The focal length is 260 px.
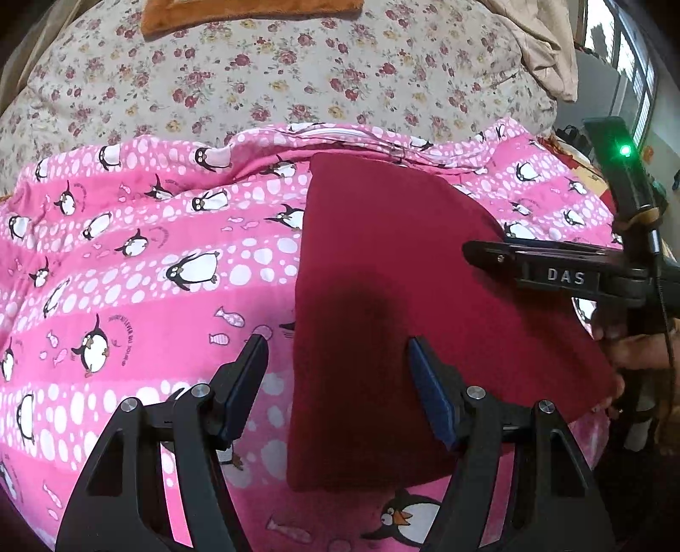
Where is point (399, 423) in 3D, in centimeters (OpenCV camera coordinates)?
(2.8, 6.4, 10.0)

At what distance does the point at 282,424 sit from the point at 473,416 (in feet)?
0.337

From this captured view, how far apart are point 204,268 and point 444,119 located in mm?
495

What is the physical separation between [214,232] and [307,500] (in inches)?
10.03

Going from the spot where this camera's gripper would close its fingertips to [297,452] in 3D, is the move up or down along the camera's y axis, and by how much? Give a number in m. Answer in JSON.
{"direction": "down", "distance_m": 0.039}

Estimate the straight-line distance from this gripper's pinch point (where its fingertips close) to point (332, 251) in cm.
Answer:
5.8

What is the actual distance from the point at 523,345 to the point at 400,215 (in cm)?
12.9

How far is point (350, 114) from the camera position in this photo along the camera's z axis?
1.213 ft

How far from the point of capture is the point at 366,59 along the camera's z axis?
1.141 feet

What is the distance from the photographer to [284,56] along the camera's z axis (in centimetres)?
31.0

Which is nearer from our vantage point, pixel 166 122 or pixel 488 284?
pixel 488 284

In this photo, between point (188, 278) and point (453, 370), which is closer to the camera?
point (453, 370)

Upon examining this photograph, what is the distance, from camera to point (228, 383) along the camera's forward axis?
79 mm

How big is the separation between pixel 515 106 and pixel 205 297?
776 millimetres

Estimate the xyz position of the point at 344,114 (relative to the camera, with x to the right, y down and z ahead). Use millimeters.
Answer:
(14, -266, 367)

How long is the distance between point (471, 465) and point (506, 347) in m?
0.113

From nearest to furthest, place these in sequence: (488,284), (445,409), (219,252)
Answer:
(445,409) < (488,284) < (219,252)

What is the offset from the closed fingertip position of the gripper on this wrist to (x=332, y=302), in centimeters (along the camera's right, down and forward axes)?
(-0.2, -2.2, 0.5)

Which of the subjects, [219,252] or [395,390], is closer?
[395,390]

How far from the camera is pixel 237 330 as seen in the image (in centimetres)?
16.6

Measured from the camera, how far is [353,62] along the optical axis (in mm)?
343

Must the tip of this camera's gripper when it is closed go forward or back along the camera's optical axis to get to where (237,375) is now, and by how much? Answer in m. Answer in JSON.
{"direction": "back", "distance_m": 0.047}

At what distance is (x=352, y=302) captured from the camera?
0.136 metres

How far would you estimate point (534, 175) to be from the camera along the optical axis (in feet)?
1.238

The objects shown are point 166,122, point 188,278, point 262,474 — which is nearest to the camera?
point 262,474

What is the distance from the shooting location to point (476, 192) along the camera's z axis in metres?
0.391

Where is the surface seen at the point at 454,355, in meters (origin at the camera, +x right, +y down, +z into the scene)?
(0.063, 0.041, 0.126)
